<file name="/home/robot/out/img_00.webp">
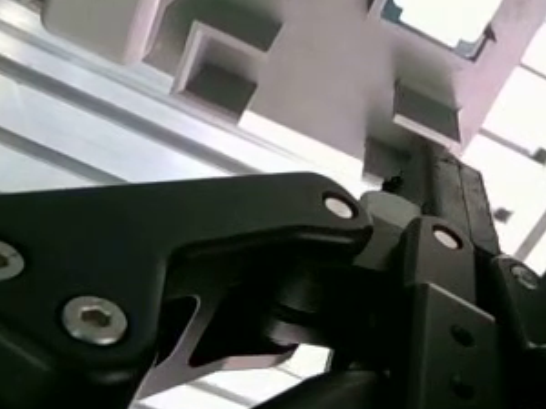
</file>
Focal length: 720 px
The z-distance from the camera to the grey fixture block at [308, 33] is 0.344 m.
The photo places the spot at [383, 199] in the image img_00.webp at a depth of 0.139 m.
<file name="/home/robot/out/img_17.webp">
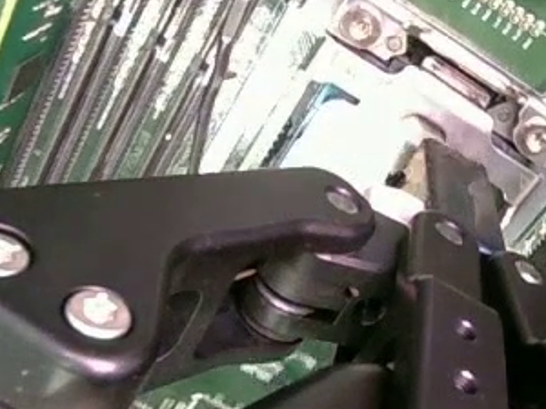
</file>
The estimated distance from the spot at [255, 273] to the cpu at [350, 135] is 0.060 m.
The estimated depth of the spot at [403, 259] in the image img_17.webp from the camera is 0.114 m.
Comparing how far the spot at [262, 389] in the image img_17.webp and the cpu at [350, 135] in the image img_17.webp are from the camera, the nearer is the cpu at [350, 135] in the image img_17.webp.
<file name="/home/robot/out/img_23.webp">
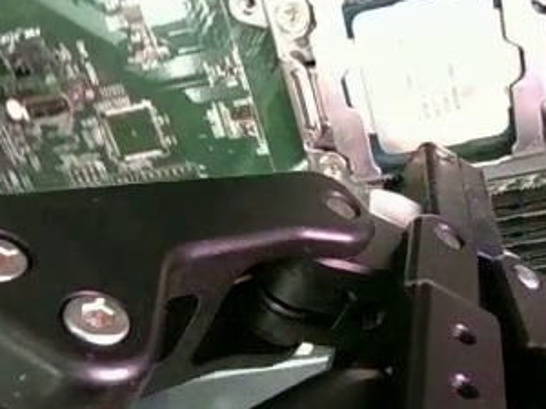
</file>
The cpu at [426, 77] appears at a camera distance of 0.201 m.
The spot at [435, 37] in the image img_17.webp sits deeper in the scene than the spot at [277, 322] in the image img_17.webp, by 0.038 m.
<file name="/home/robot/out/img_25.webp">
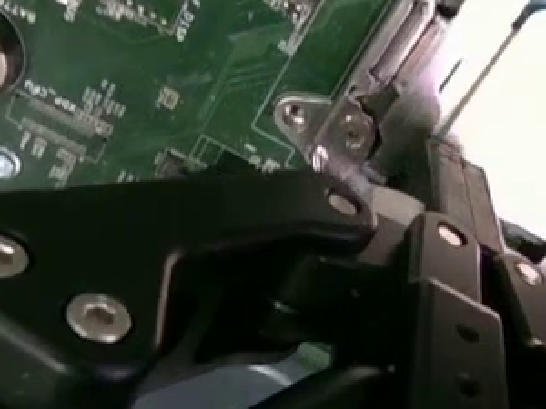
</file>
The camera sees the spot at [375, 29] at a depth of 0.147 m.
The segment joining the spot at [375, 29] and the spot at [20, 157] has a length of 0.089 m.
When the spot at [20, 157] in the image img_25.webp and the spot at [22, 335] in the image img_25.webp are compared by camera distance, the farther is the spot at [20, 157] in the image img_25.webp.
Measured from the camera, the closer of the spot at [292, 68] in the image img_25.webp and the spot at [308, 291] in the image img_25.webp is the spot at [308, 291] in the image img_25.webp.
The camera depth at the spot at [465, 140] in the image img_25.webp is 0.151 m.
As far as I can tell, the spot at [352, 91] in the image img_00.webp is 0.355 m from the camera.
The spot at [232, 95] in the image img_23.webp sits 0.222 m from the camera.
